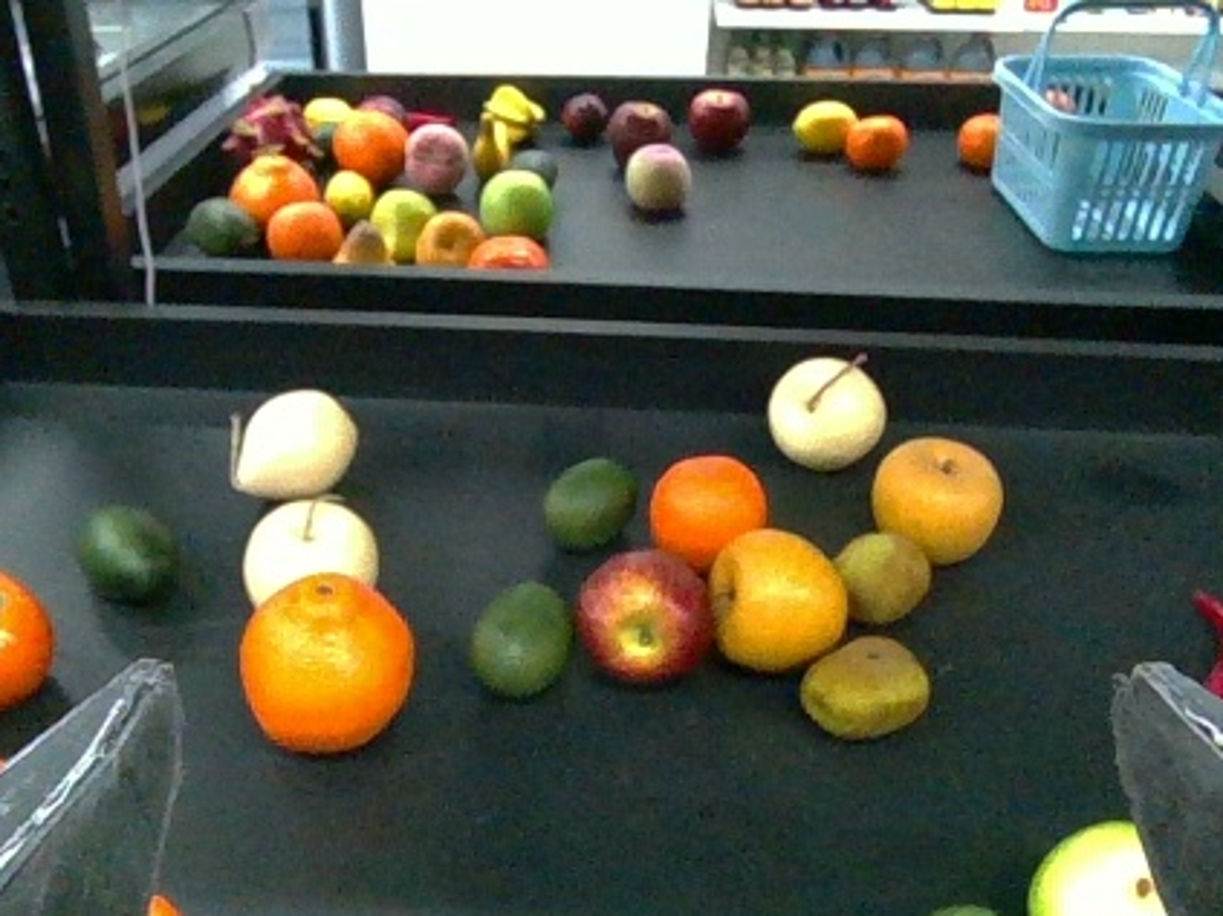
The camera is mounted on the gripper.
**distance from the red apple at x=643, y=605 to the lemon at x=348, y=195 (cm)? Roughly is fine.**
100 cm or so.

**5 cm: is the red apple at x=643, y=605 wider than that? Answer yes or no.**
Yes.

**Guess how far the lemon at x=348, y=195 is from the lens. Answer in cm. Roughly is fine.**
That's 153 cm.

